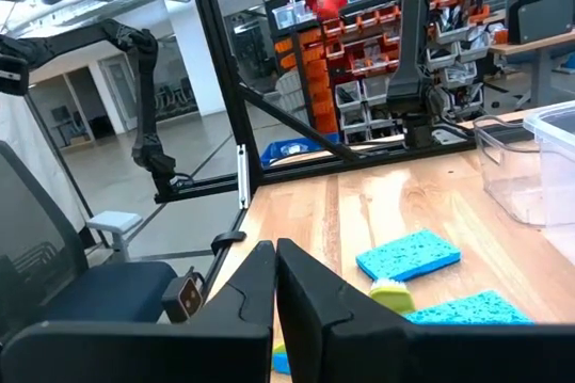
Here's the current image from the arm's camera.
wondering how long the light-blue sponge seen at (412, 256) is Answer: Best guess, 10.7 cm.
